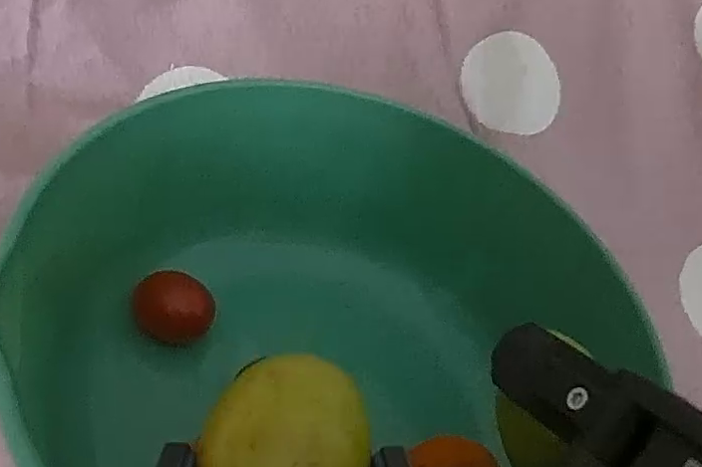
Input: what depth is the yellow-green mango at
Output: Looks like 4 inches.
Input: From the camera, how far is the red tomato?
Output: Maybe 8 inches.
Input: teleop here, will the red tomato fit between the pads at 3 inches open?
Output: Yes
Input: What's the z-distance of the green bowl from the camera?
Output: Looks like 9 inches.
